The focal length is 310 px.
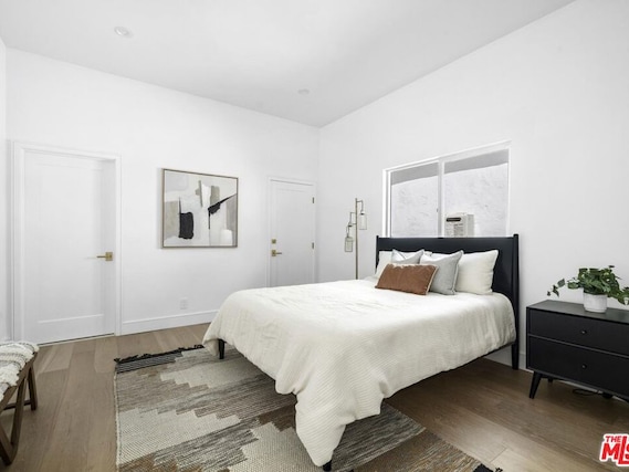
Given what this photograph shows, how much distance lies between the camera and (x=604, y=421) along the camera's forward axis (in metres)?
2.01

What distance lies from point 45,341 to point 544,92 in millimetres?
5288

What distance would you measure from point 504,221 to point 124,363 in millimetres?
3741

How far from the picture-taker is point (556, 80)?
2.61m

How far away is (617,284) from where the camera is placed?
2.11m

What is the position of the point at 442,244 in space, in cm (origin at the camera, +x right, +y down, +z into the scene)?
(134, 9, 334)

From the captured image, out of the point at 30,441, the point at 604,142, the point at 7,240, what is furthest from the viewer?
the point at 7,240

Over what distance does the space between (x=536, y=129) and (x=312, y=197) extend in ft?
10.1

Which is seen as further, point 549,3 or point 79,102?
point 79,102

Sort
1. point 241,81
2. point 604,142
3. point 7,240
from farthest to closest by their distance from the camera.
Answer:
point 241,81
point 7,240
point 604,142

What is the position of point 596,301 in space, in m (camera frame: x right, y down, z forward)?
(1.90, 0.44, 2.20)

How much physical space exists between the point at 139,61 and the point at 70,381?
310 centimetres

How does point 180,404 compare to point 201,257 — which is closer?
point 180,404

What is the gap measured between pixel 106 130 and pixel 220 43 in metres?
1.66

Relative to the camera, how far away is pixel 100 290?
3.46 m

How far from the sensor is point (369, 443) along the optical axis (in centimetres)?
171

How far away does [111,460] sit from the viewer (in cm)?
151

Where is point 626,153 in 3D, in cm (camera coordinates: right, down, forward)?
(219, -58, 229)

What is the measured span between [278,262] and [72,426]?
3.18 meters

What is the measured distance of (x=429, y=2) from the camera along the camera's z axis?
2.44 metres

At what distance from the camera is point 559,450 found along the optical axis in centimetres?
172

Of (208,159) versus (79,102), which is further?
(208,159)

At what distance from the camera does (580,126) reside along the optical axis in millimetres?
2491
